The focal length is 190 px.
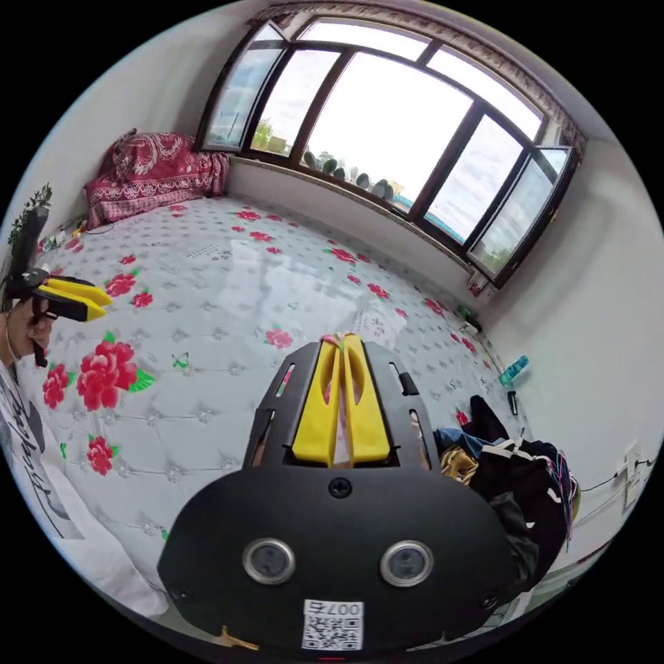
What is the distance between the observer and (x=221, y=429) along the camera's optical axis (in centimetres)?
34.0

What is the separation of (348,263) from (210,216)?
3.208 ft

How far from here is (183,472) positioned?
0.25 m

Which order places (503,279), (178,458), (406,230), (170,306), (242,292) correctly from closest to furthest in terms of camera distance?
(178,458) → (170,306) → (242,292) → (503,279) → (406,230)

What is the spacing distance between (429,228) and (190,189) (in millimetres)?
2038

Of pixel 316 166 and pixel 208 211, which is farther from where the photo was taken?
pixel 316 166

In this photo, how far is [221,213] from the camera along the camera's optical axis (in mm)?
1049

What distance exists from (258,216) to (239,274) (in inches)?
32.55

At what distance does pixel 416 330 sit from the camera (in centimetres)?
97.2

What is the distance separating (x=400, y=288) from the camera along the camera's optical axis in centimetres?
128.0

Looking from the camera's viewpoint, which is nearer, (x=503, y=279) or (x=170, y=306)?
(x=170, y=306)

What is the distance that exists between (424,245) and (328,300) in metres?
1.10

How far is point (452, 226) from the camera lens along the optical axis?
53.87 inches

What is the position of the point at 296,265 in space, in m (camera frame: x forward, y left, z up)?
(0.902, 0.182, 0.357)

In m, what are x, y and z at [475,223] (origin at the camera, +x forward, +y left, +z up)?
(1.244, -1.239, 1.010)

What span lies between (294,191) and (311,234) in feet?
1.61

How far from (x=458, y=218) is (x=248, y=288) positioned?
1764mm

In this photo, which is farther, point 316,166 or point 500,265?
point 316,166

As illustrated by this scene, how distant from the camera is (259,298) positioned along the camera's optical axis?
0.65 m

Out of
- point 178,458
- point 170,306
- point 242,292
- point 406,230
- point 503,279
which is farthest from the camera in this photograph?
point 406,230

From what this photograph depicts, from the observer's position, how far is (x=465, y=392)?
31.56 inches

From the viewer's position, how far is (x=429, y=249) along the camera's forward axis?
136.5cm

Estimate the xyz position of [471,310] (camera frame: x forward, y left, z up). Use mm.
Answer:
(1573, -1317, 275)
